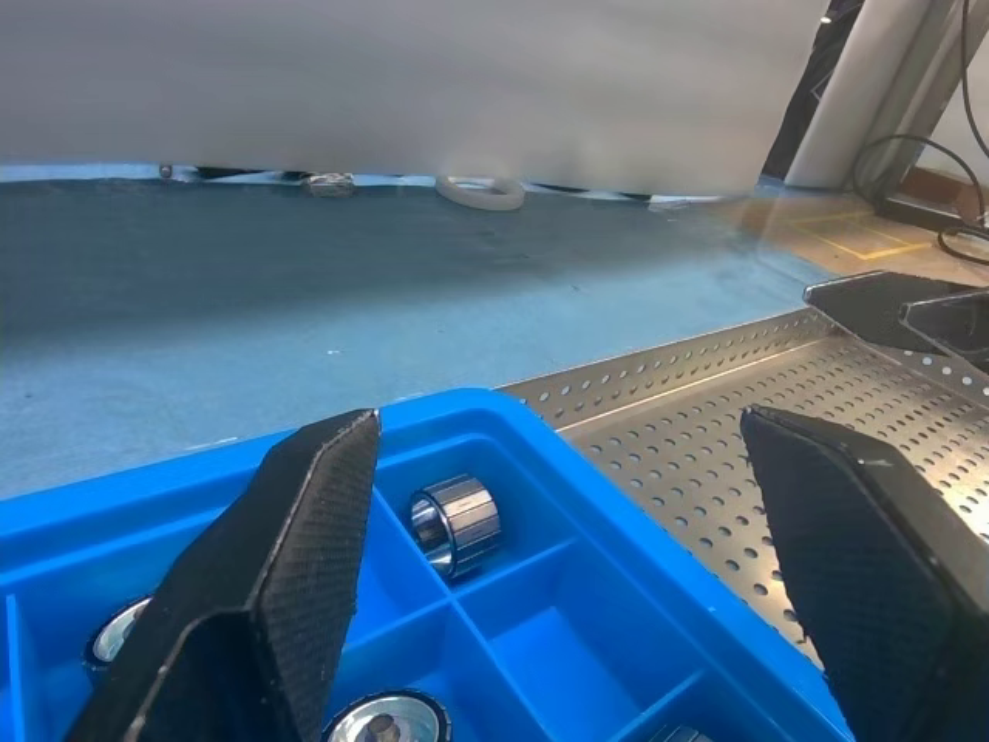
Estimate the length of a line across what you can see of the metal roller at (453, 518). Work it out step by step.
Physical span ≈ 3.3 cm
Edge pixels: (436, 484), (477, 567)
Span in pixels = √((477 − 436)² + (567 − 484)²) = 93 px
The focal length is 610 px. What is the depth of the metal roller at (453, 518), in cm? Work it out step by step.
Depth = focal length × physical span / span in pixels = 610 × 3.3 / 93 = 21.6 cm
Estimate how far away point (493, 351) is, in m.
0.373
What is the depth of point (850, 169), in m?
1.023
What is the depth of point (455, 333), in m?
0.385
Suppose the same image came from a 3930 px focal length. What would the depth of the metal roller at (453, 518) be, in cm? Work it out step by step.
Depth = focal length × physical span / span in pixels = 3930 × 3.3 / 93 = 139.5 cm
